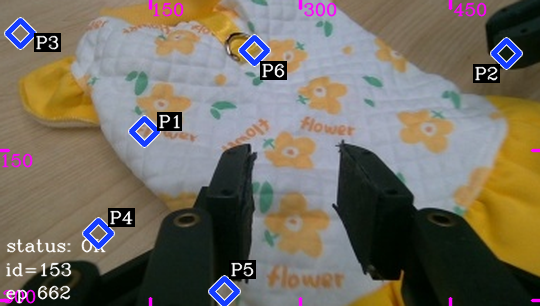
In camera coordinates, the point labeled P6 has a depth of 21.1 centimetres.
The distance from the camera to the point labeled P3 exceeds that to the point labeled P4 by 7.3 centimetres.
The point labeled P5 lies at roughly 13.7 centimetres from the camera.
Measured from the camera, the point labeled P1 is 16.0 centimetres away.
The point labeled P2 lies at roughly 17.3 centimetres from the camera.
